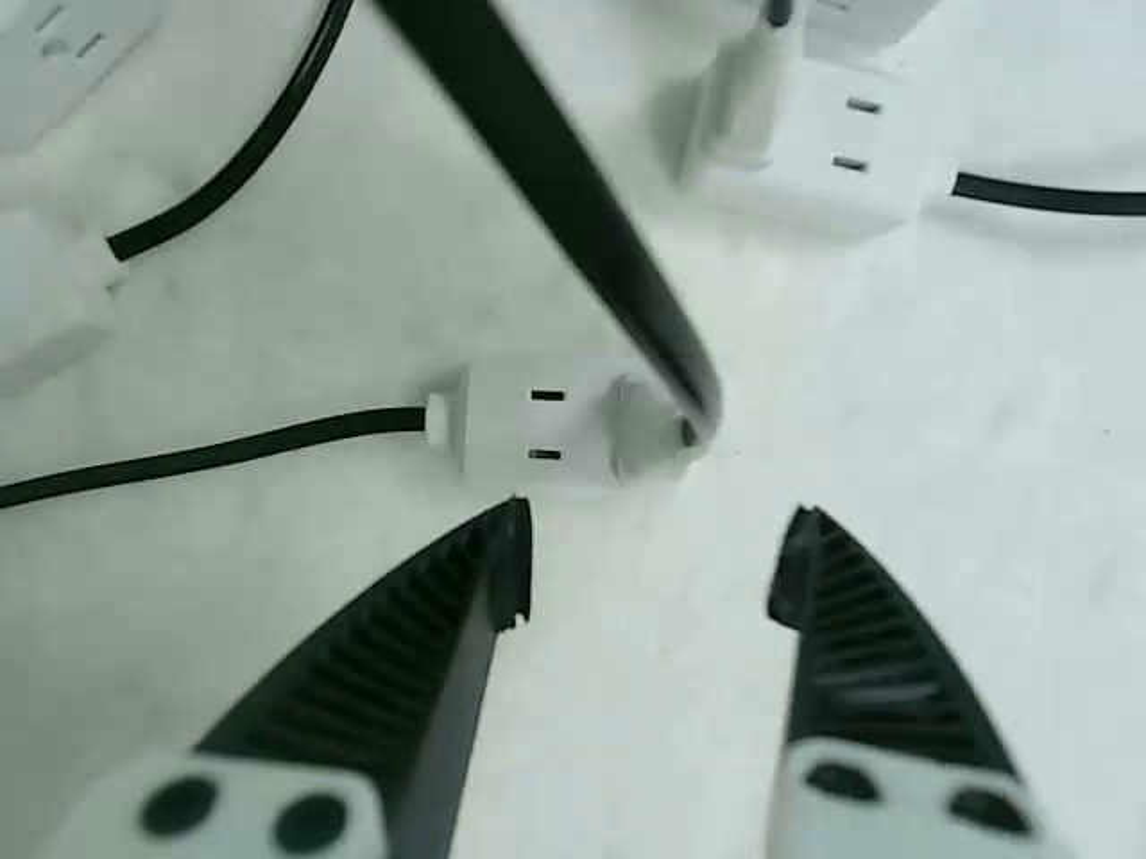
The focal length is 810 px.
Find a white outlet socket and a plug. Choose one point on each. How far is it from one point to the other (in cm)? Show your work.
White outlet socket: pixel (61, 45), depth ≈ 16.3 cm
Plug: pixel (566, 425), depth ≈ 16.2 cm
Difference in the image plane ≈ 12.8 cm
Depth difference = 16.3 − 16.2 = 0.1 cm
Total distance = √(difference in the image plane² + depth difference²) = √(12.8² + 0.1²) = 12.8 cm
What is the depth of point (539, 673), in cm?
18.2
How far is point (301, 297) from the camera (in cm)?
17.9
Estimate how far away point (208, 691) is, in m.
0.18
